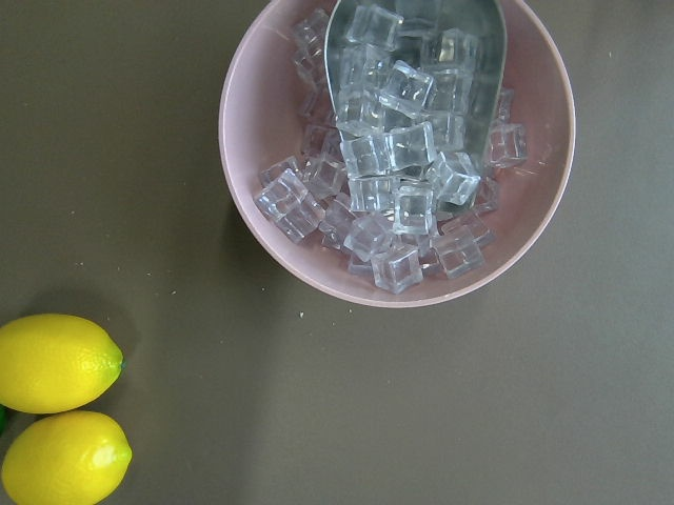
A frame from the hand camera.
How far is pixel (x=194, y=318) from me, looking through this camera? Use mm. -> 378 mm.
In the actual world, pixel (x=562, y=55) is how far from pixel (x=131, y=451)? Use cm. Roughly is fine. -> 44 cm
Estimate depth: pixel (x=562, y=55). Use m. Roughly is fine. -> 0.37 m, roughly.
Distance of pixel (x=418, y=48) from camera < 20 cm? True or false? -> False.
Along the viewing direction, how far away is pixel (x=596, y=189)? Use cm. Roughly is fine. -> Approximately 37 cm.
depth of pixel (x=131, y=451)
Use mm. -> The camera is 351 mm from pixel (x=131, y=451).
